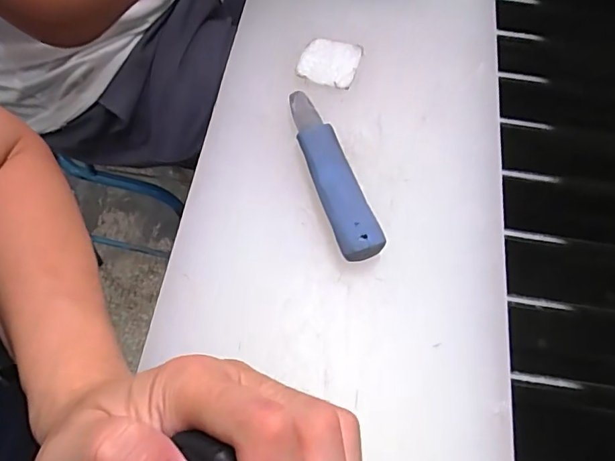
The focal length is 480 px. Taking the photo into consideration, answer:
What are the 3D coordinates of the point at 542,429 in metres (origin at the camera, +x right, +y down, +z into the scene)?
(0.176, 0.150, 0.357)

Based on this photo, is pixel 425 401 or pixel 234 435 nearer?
pixel 234 435

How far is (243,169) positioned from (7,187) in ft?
0.54

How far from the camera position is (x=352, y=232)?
0.33m

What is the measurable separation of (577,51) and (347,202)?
1.431 ft

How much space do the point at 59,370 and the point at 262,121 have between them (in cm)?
23.9

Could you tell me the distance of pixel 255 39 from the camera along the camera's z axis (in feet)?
1.40

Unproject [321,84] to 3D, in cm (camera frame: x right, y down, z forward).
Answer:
(1.2, -12.8, 41.4)

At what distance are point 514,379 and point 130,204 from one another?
1.03 metres

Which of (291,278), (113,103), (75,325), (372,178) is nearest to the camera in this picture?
(75,325)

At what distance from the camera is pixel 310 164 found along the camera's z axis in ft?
1.19

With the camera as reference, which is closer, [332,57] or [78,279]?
[78,279]

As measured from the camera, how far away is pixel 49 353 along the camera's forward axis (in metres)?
0.26

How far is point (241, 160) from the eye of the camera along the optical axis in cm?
38.6

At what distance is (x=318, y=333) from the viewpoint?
1.043 feet

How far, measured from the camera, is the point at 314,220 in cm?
36.4

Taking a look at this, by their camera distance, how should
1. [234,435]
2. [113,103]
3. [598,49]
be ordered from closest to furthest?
[234,435] → [113,103] → [598,49]

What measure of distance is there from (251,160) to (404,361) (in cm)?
19.4

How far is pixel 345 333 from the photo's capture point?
318 mm

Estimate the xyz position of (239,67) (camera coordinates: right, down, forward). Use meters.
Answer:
(-0.059, -0.143, 0.416)

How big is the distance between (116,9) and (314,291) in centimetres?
27.4

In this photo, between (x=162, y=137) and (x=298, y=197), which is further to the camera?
(x=162, y=137)

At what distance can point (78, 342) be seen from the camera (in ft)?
0.86
